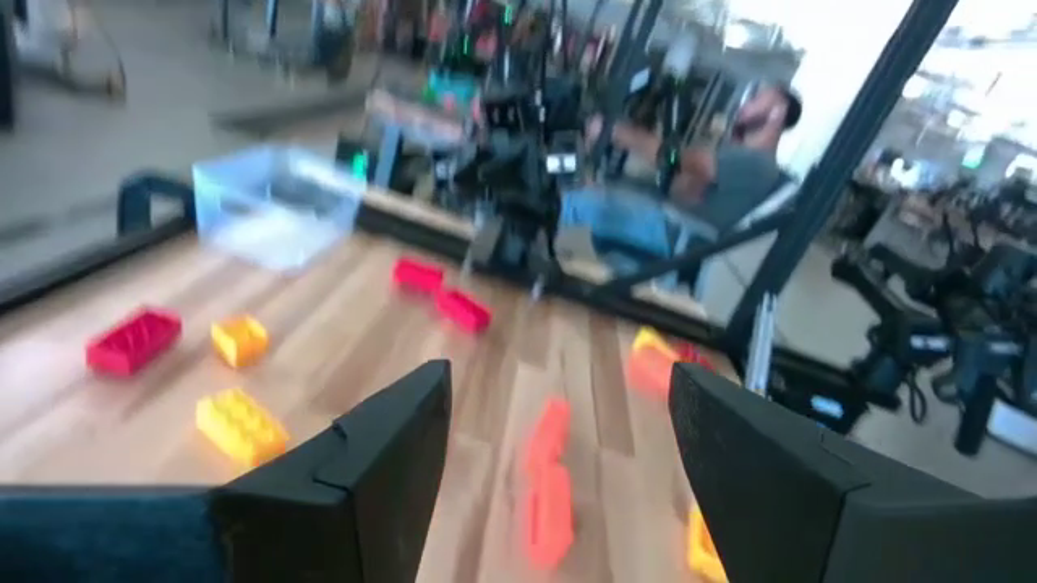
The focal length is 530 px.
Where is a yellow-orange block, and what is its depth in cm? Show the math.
Location: (238, 332)
Endpoints: (235, 317), (246, 365)
Span in pixels = sqrt((246 - 235)**2 + (365 - 317)**2) = 49 px
Actual span ~ 4.5 cm
Distance from the camera = focal length * actual span / span in pixels = 530 * 4.5 / 49 = 48.7 cm
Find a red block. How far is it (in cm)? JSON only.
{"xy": [146, 334], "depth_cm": 41.6}
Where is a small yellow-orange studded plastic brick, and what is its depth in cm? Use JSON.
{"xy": [235, 421], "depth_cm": 37.0}
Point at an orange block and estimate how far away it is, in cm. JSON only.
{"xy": [548, 520], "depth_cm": 37.9}
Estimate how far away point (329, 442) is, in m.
0.068
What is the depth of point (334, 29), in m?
4.761
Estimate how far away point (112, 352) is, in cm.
39.2
